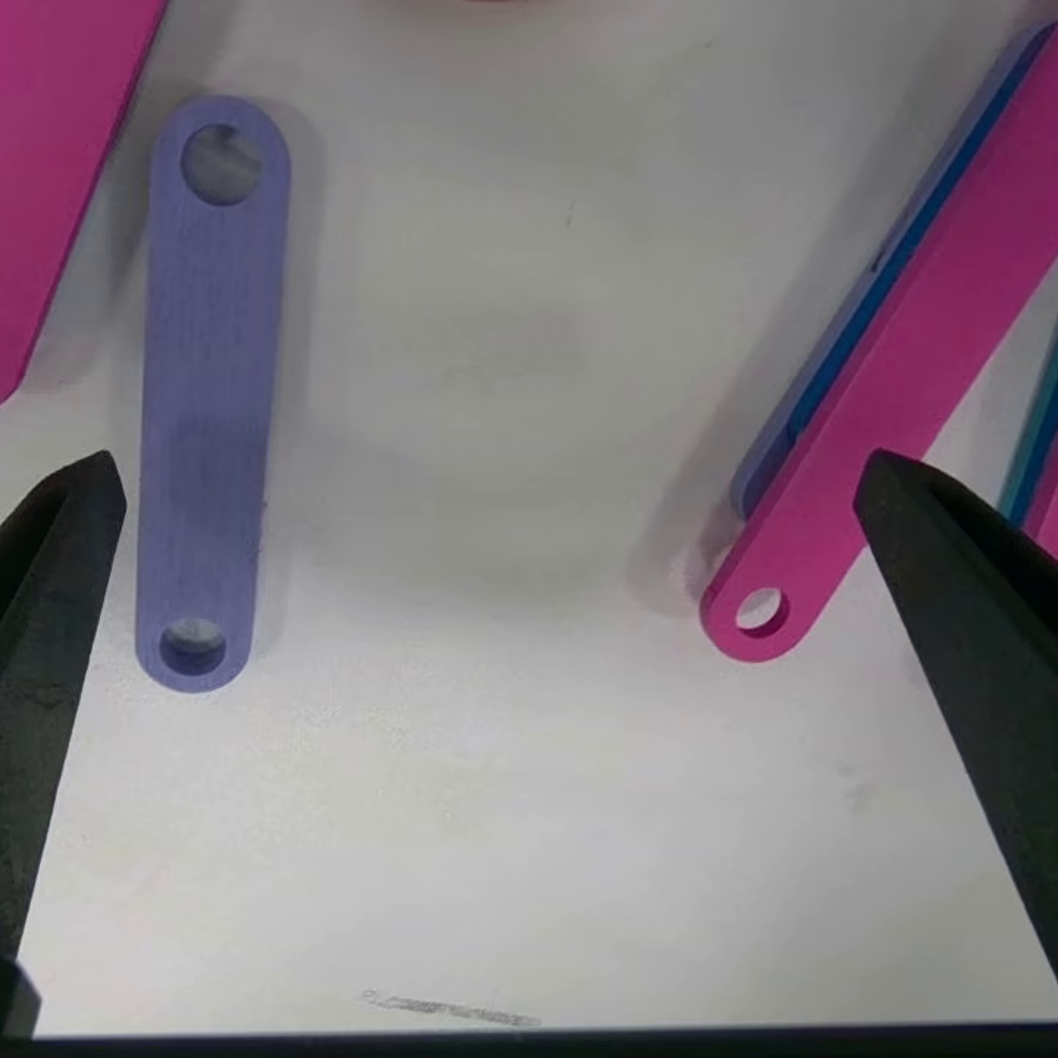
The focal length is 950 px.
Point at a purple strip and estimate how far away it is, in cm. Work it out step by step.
Position in the image: (203, 396)
Opposite edges: (188, 692), (225, 95)
Apparent size = sqrt((225 - 188)**2 + (692 - 95)**2) = 598 px
Real size ~ 8.7 cm
Depth = focal length * real size / apparent size = 950 * 8.7 / 598 = 13.8 cm
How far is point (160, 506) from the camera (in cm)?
13.8
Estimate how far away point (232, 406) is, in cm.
13.5
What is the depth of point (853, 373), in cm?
14.4
